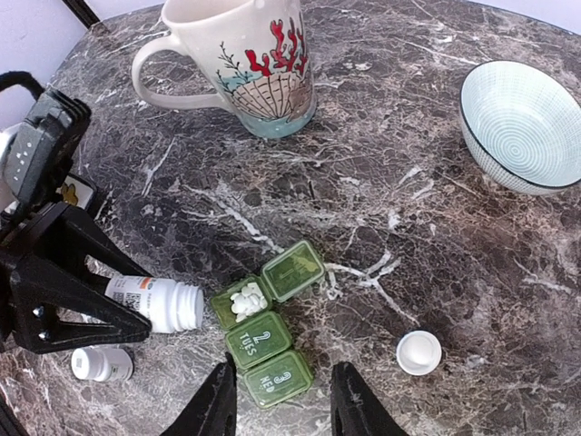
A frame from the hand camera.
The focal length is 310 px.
- Which of the two, the spot at pixel (495,210) or the spot at pixel (405,133), is further from the camera?
- The spot at pixel (405,133).
- Compared with the spot at pixel (180,390), is the spot at pixel (212,46) farther from the camera? True or false?
- False.
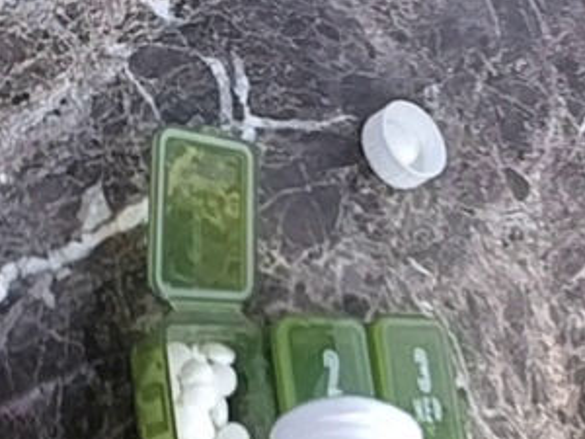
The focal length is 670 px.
- Which of the two, the spot at pixel (320,174) or the spot at pixel (509,18), is further from the camera?
- The spot at pixel (509,18).
- Compared with the spot at pixel (545,432), is the spot at pixel (225,237) farther from the camera? True or false?
- False.
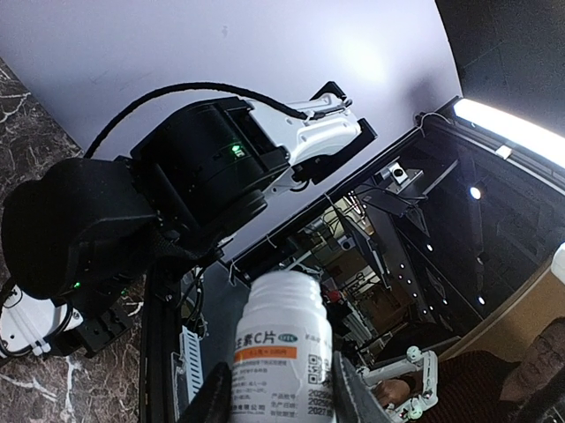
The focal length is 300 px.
- Which of the two, the spot at pixel (35,345) or the spot at pixel (519,281), is further from the camera?
- The spot at pixel (519,281).
- Compared with the spot at pixel (450,230), is the spot at pixel (154,354) farther from the camera? True or false?
- False.
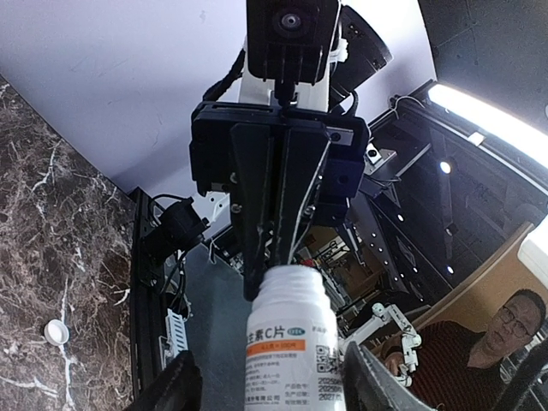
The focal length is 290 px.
- Which of the two, the spot at pixel (175,371) or the spot at pixel (418,24), is further from the camera?
- The spot at pixel (418,24).
- Compared with the spot at pixel (61,26), is the spot at pixel (506,182) farther from the camera? True or false?
- True.
